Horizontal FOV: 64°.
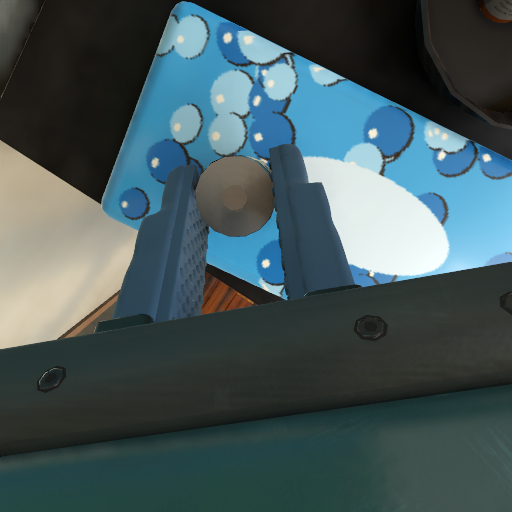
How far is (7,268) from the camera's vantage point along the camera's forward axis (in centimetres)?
41.7

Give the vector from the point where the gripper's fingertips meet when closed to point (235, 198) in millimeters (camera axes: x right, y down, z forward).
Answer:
(0, 10, -20)

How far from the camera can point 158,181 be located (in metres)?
0.20

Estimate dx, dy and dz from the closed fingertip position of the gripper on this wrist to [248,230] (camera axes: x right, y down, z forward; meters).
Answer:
(0.004, 0.020, -0.016)

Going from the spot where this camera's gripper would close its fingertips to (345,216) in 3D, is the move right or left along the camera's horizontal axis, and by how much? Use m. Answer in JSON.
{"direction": "right", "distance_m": 0.050}

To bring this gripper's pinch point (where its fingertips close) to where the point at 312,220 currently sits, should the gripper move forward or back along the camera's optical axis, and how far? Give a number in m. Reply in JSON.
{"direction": "back", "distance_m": 0.046}

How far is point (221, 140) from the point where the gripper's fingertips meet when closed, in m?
0.05

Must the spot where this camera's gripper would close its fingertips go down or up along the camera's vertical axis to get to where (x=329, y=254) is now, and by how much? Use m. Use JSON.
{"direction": "down", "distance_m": 0.028}

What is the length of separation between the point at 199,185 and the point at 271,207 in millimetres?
24

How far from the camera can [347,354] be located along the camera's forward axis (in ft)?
0.19

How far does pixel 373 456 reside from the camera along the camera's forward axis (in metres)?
0.05

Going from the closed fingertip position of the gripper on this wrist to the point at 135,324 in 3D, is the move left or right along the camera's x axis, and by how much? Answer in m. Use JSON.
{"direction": "left", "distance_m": 0.018}

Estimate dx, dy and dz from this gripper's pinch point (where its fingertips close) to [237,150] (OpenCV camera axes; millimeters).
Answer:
(-2, -22, 44)

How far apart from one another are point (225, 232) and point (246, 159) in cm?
2.4

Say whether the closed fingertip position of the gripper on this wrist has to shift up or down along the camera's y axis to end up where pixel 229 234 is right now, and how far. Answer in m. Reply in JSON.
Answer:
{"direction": "down", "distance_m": 0.021}

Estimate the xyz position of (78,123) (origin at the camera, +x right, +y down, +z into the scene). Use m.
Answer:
(-0.104, -0.078, 0.241)

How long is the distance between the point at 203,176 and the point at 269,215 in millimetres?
25

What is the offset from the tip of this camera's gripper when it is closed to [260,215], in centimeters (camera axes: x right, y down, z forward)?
(0.8, 1.5, -1.7)

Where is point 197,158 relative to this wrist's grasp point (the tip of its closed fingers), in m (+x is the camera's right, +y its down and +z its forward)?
(-0.021, -0.019, 0.046)

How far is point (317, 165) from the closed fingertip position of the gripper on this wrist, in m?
0.06
